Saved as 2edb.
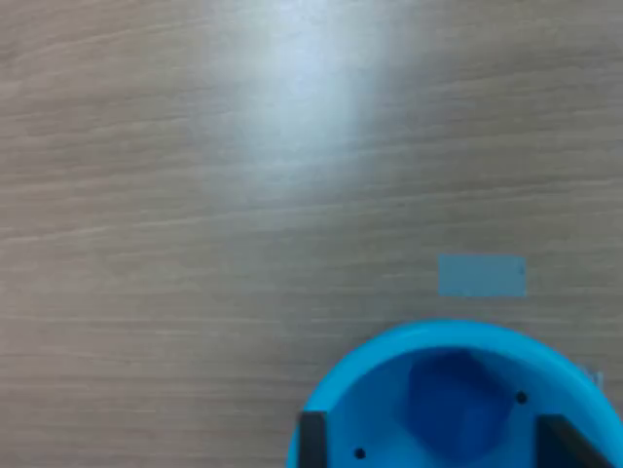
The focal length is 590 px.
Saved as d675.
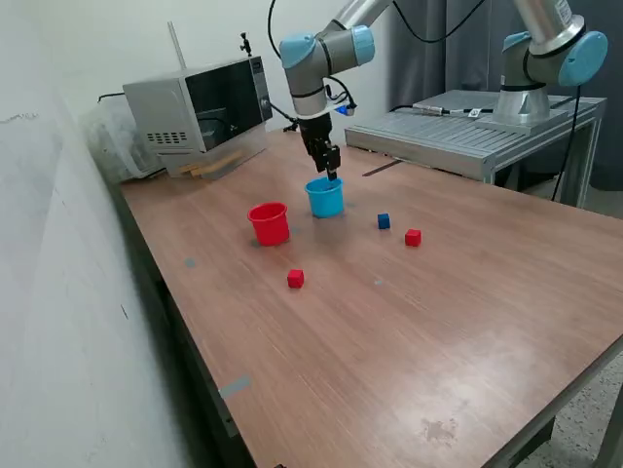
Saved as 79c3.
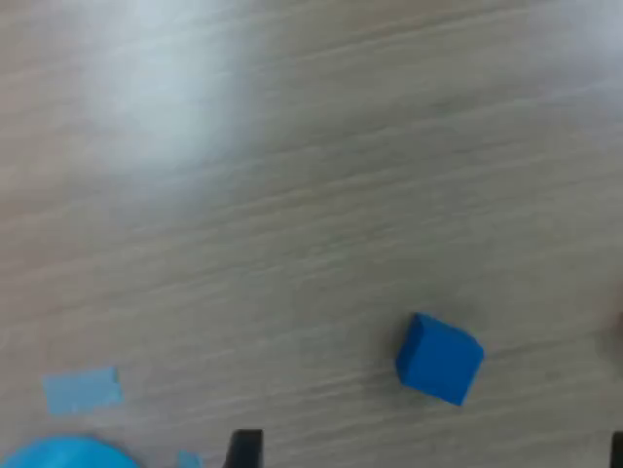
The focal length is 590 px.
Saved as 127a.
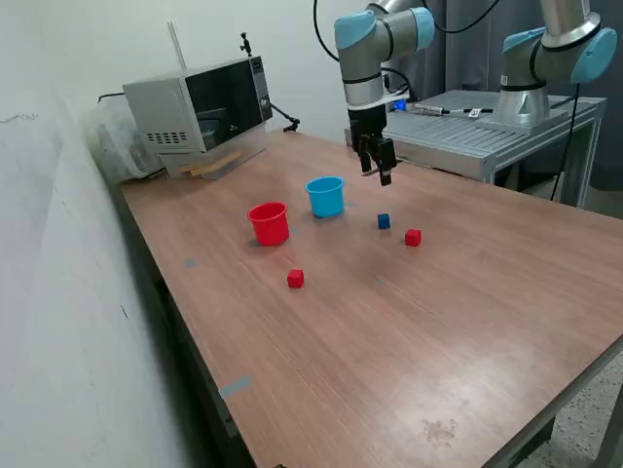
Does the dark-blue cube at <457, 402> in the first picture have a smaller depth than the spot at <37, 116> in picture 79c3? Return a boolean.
True

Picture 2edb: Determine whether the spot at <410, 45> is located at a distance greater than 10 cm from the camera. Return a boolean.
True

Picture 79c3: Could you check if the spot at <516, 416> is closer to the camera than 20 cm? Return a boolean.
False

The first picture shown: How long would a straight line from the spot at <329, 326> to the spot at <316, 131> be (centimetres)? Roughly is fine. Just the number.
8

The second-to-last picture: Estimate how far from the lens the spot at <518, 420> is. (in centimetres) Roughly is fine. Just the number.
26

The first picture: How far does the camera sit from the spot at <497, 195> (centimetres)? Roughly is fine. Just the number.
24

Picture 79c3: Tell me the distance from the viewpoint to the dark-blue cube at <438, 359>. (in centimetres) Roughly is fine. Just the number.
24

